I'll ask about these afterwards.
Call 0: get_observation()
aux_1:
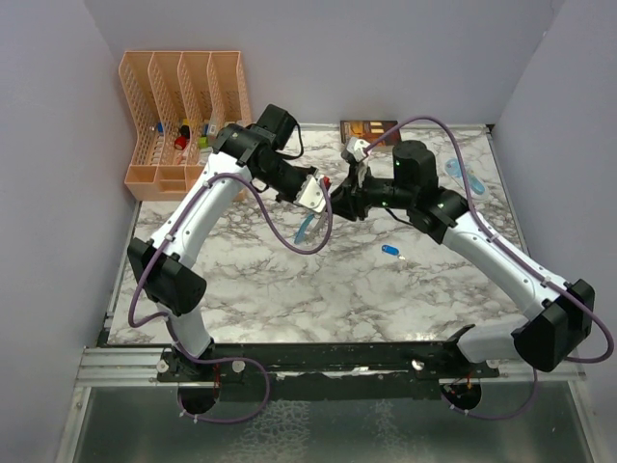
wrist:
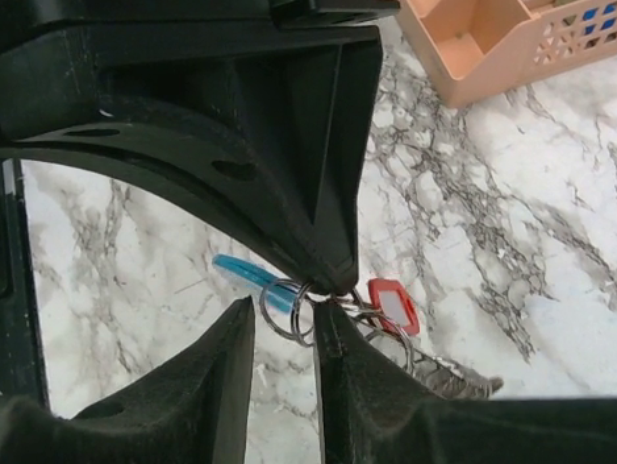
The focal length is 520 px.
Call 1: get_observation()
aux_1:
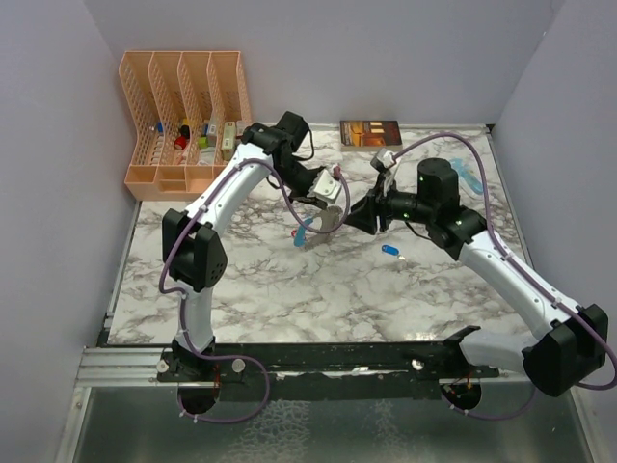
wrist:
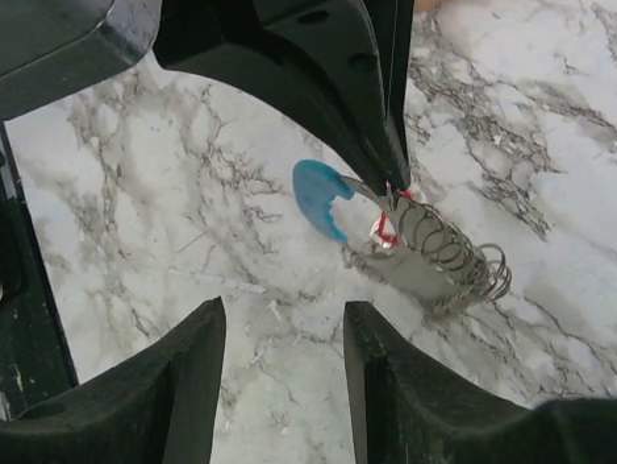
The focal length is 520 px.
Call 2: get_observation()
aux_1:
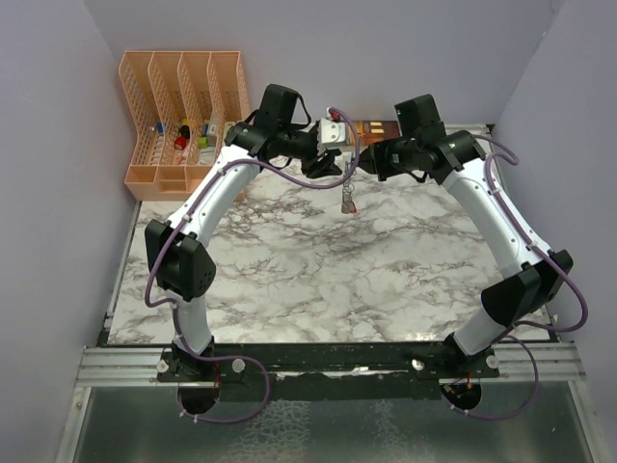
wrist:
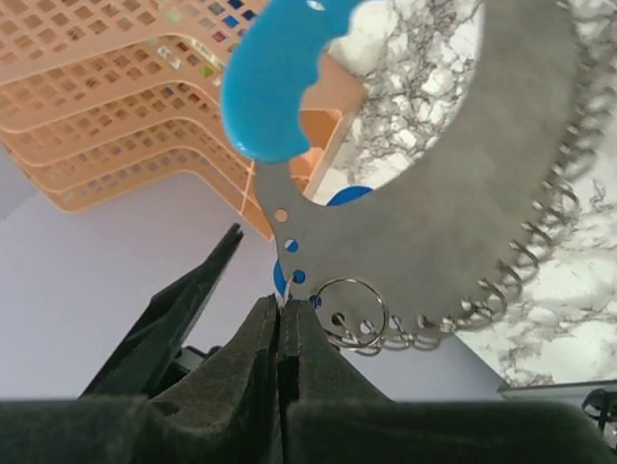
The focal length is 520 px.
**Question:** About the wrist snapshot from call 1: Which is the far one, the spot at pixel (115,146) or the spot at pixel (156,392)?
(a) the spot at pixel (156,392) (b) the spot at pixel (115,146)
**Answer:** (b) the spot at pixel (115,146)

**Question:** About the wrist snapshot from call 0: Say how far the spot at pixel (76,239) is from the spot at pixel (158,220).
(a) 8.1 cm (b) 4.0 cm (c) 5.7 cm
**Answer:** (a) 8.1 cm

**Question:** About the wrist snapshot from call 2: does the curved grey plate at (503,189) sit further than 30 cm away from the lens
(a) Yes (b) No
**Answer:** (b) No

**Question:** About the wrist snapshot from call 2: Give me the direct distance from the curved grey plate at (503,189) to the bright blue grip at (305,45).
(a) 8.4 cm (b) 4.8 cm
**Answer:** (a) 8.4 cm

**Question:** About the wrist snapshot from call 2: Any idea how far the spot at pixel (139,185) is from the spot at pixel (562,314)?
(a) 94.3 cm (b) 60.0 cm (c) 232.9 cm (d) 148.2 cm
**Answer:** (b) 60.0 cm

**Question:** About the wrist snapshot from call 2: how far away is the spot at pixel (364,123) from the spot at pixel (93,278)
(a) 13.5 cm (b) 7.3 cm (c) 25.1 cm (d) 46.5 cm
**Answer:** (d) 46.5 cm

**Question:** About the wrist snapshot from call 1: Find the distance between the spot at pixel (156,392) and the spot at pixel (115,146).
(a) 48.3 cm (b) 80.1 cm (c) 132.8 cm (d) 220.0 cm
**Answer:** (a) 48.3 cm

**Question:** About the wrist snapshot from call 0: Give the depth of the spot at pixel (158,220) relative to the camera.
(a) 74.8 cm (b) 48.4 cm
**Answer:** (b) 48.4 cm

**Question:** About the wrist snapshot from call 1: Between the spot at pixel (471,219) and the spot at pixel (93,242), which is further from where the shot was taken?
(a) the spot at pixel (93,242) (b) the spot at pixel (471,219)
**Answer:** (a) the spot at pixel (93,242)

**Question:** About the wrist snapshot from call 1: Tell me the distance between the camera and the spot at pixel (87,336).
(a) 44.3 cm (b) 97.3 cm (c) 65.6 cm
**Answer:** (a) 44.3 cm

